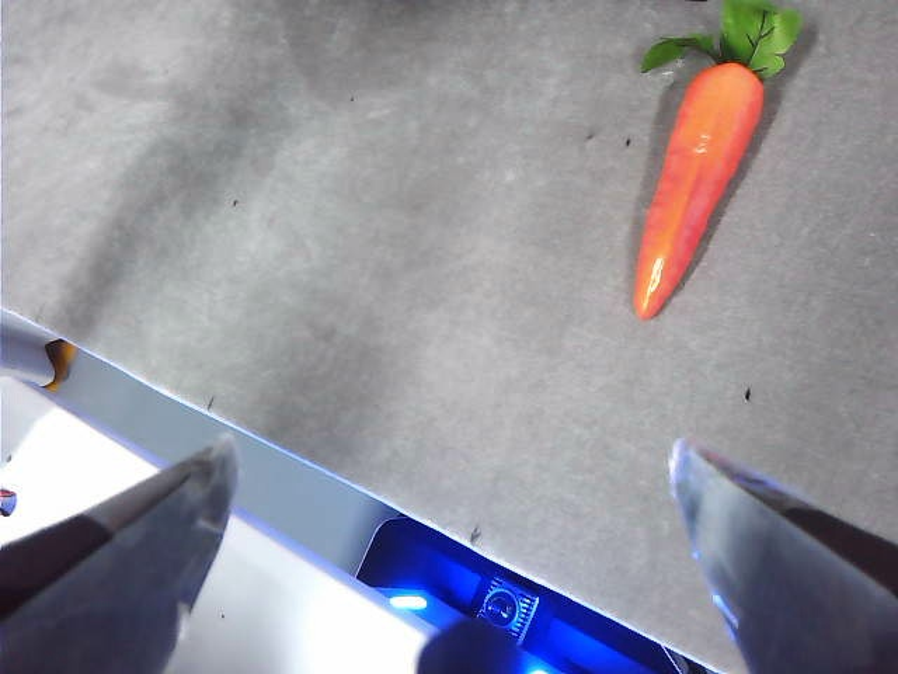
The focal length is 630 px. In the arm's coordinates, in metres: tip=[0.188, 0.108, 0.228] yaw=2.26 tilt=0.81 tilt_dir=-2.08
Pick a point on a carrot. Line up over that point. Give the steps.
Carrot: pixel (693, 184)
Spot straight below the gripper: (604, 530)
Offset right in the image ≈ 0.063 m
Offset up in the image ≈ 0.169 m
Image right, in the arm's axes = (cos(yaw), sin(yaw)) = (cos(2.26), sin(2.26)) = (-0.636, 0.772)
Image up, in the arm's axes = (-sin(yaw), cos(yaw)) = (-0.772, -0.636)
Move = offset right * image right + offset up * image up = 0.063 * (-0.636, 0.772) + 0.169 * (-0.772, -0.636) = (-0.171, -0.059) m
Target = tip + move = (0.188, 0.108) + (-0.171, -0.059) = (0.017, 0.049) m
Length of the move = sqrt((-0.171)^2 + (-0.059)^2) = 0.181 m
Lined up to begin with (within 0.02 m)? 0.181 >= 0.02, so no
